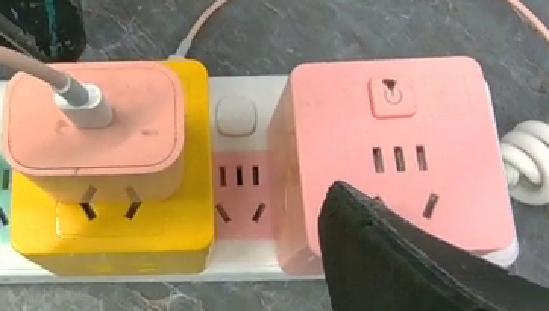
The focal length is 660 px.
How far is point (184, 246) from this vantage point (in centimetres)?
18.4

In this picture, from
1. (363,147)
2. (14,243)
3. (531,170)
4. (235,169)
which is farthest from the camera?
(531,170)

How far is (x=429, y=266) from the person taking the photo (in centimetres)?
10.0

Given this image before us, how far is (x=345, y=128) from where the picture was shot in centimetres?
20.0

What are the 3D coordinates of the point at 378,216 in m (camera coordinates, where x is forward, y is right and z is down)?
(0.123, 0.018, 0.011)

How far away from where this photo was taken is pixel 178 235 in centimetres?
18.5

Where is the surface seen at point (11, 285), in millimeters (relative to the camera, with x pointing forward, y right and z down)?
(258, -108, 54)

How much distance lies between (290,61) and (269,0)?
0.032 metres

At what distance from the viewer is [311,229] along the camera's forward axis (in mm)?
189

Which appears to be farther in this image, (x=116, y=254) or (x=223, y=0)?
(x=223, y=0)

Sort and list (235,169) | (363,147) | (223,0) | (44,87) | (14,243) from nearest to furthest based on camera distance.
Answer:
(44,87) < (14,243) < (363,147) < (235,169) < (223,0)

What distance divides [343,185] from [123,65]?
0.057 metres

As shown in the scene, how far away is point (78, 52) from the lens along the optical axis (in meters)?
0.174

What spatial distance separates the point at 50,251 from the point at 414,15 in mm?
209

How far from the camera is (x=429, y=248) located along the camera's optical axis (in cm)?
10.8

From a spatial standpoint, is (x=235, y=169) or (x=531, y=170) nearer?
(x=235, y=169)

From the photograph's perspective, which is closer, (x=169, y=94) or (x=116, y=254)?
(x=169, y=94)

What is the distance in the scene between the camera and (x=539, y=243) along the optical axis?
0.961 ft

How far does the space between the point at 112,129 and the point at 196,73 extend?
5.6cm

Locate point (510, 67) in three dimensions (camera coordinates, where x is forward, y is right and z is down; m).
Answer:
(0.315, 0.104, -0.040)

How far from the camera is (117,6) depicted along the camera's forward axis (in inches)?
11.78

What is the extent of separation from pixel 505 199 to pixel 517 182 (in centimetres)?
8.9

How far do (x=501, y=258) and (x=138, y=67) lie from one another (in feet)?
0.392
